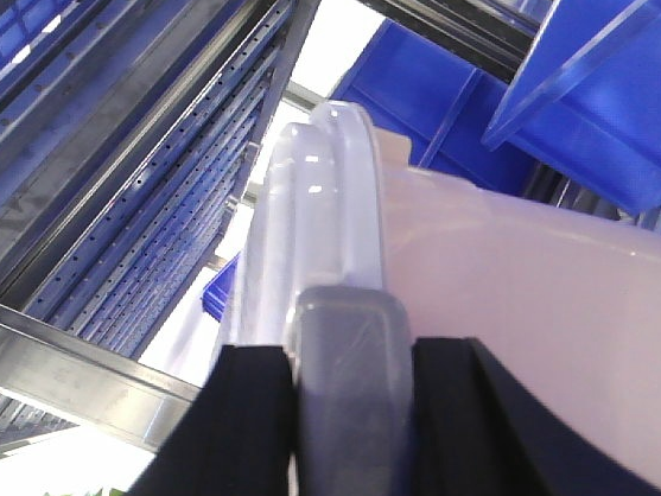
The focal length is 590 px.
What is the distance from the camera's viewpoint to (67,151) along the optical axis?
488 mm

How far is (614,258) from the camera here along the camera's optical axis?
0.160 m

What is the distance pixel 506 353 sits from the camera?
144mm

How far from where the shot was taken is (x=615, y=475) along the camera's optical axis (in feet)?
0.232

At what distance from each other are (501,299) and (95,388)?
1.149 feet

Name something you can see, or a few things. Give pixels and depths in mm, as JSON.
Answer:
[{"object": "white bin", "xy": [535, 305], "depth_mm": 150}]

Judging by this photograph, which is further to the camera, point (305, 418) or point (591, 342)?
point (591, 342)

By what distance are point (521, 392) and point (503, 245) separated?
70 millimetres

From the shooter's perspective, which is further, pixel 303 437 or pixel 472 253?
pixel 472 253

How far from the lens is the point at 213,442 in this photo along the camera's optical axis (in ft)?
0.271

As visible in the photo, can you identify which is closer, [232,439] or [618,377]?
[232,439]

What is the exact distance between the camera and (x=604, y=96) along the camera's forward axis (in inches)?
16.68

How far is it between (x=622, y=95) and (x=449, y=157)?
1.428ft

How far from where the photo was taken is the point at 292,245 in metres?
0.120

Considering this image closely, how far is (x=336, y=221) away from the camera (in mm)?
118

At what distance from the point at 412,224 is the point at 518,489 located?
0.078m

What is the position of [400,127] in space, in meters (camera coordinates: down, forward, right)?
(-0.178, 0.860, 0.103)

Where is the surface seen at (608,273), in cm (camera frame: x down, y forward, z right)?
(0.7, 15.8, 7.5)
